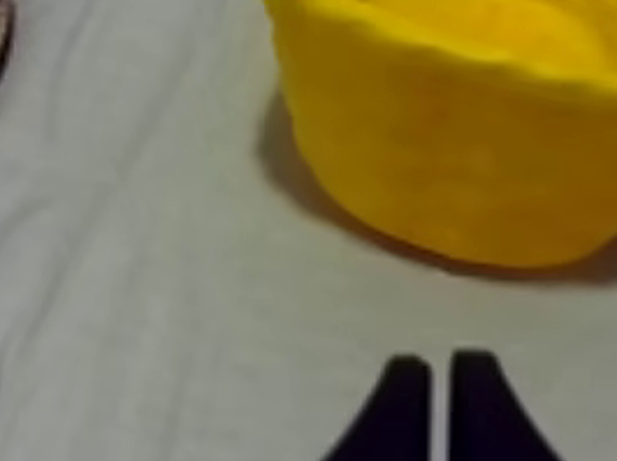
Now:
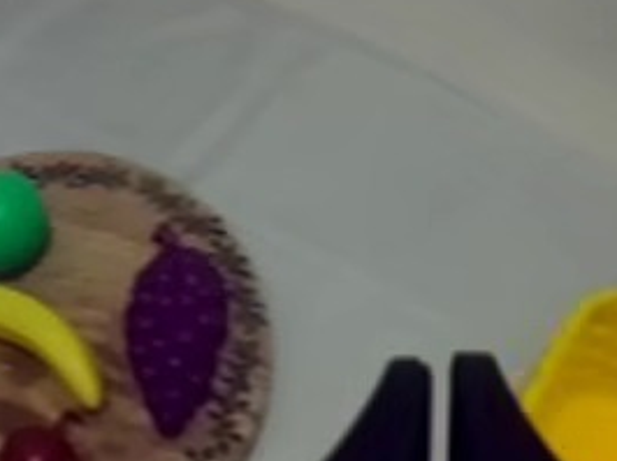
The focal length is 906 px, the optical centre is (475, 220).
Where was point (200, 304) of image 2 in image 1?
out of view
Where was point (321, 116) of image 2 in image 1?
out of view
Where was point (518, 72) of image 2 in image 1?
out of view
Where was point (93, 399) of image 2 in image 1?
out of view
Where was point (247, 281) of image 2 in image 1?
out of view
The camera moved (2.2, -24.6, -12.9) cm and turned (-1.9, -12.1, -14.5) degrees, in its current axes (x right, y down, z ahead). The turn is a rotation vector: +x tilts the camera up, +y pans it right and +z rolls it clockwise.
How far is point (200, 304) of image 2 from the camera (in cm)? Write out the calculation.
Match in image 1: out of view, so can't triangulate
Estimated depth ≈ 50.3 cm
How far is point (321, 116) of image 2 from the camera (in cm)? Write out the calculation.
Match in image 1: out of view, so can't triangulate
Estimated depth ≈ 67.4 cm
